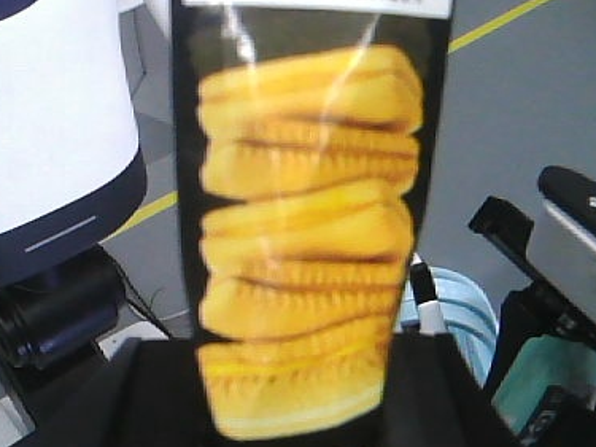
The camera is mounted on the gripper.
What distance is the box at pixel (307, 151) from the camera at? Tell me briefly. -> About 8 cm.
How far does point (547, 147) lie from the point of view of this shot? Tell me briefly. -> I'd say 228 cm.
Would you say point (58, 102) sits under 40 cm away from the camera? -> Nope
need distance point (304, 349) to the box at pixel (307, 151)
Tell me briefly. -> My estimate is 2 cm.
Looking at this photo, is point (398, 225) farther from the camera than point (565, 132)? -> Nope
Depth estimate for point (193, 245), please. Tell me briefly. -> Maybe 8 cm.
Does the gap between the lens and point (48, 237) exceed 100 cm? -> Nope
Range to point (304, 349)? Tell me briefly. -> The depth is 9 cm.
